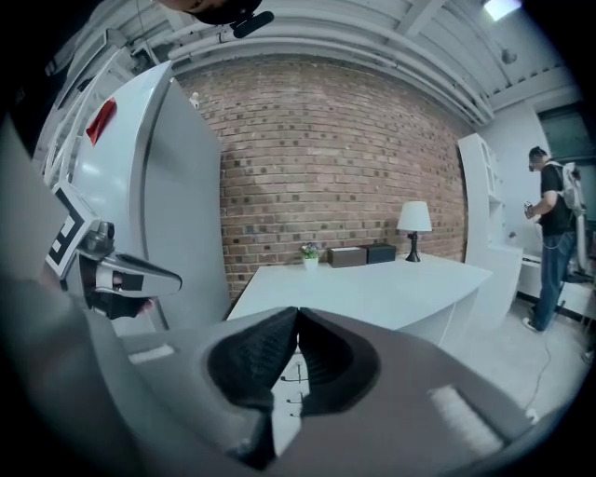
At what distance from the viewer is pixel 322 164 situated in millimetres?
820

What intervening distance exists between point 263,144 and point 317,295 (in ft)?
2.924

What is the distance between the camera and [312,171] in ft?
2.690

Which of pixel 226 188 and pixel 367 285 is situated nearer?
pixel 367 285

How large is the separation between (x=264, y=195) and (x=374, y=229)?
0.763m

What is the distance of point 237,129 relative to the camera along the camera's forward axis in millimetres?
741

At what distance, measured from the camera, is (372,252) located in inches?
30.27

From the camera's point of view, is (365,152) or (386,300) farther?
(365,152)

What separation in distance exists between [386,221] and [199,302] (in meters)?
1.177

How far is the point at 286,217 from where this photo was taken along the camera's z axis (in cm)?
83.6

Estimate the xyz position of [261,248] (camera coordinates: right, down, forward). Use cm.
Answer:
(-22.8, 5.7, 84.2)

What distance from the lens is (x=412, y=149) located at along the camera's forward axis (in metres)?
0.869

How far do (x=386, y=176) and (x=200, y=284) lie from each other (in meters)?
1.273

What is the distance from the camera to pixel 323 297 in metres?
0.476

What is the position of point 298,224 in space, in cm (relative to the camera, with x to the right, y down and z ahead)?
(-0.1, -8.5, 84.8)

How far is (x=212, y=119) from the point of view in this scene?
0.712m

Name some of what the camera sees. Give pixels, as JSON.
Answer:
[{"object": "drawers", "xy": [293, 378]}]

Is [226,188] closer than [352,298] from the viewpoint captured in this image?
No
